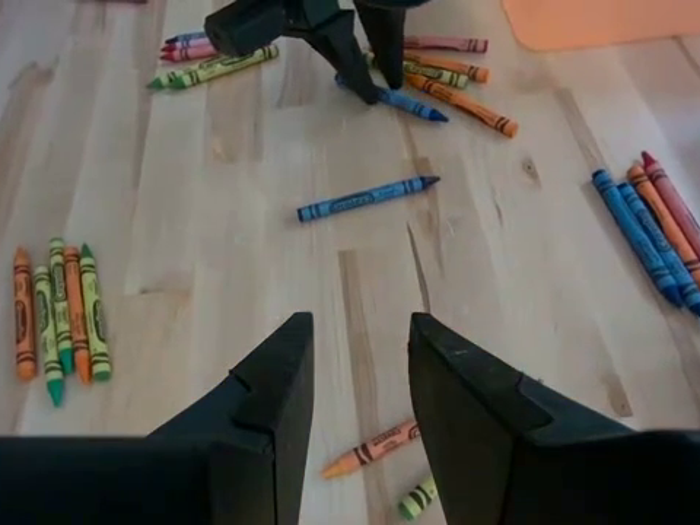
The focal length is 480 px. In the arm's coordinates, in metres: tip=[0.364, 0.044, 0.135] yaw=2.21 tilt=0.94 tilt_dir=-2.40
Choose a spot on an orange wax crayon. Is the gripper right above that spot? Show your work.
Orange wax crayon: pixel (401, 435)
Going straight down, the gripper lands at: (387, 454)
Offset right in the picture ≈ 0.007 m
Offset up in the picture ≈ 0.008 m
Picture right, in the arm's axes = (cos(yaw), sin(yaw)) = (cos(2.21), sin(2.21)) = (-0.597, 0.803)
Picture up, in the arm's axes = (-sin(yaw), cos(yaw)) = (-0.803, -0.597)
Move = offset right × picture right + offset up × picture up = 0.007 × (-0.597, 0.803) + 0.008 × (-0.803, -0.597) = (-0.011, 0.001) m
Target = tip + move = (0.364, 0.044) + (-0.011, 0.001) = (0.353, 0.045) m
Distance to move = √((-0.011)² + 0.001²) = 0.011 m
Lined up (within 0.02 m)? 0.011 < 0.02, so yes
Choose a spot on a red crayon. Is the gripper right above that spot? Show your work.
Red crayon: pixel (689, 226)
Going straight down, the gripper lands at: (387, 454)
Offset right in the picture ≈ 0.174 m
Offset up in the picture ≈ 0.115 m
Picture right, in the arm's axes = (cos(yaw), sin(yaw)) = (cos(2.21), sin(2.21)) = (-0.597, 0.803)
Picture up, in the arm's axes = (-sin(yaw), cos(yaw)) = (-0.803, -0.597)
Move = offset right × picture right + offset up × picture up = 0.174 × (-0.597, 0.803) + 0.115 × (-0.803, -0.597) = (-0.196, 0.071) m
Target = tip + move = (0.364, 0.044) + (-0.196, 0.071) = (0.168, 0.115) m
Distance to move = √((-0.196)² + 0.071²) = 0.208 m
Lined up (within 0.02 m)? 0.208 ≥ 0.02, so no
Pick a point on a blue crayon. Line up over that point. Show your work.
Blue crayon: pixel (667, 285)
Going straight down, the gripper lands at: (387, 454)
Offset right in the picture ≈ 0.151 m
Offset up in the picture ≈ 0.081 m
Picture right, in the arm's axes = (cos(yaw), sin(yaw)) = (cos(2.21), sin(2.21)) = (-0.597, 0.803)
Picture up, in the arm's axes = (-sin(yaw), cos(yaw)) = (-0.803, -0.597)
Move = offset right × picture right + offset up × picture up = 0.151 × (-0.597, 0.803) + 0.081 × (-0.803, -0.597) = (-0.155, 0.073) m
Target = tip + move = (0.364, 0.044) + (-0.155, 0.073) = (0.209, 0.117) m
Distance to move = √((-0.155)² + 0.073²) = 0.171 m
Lined up before the move (within 0.02 m)? 0.171 ≥ 0.02, so no
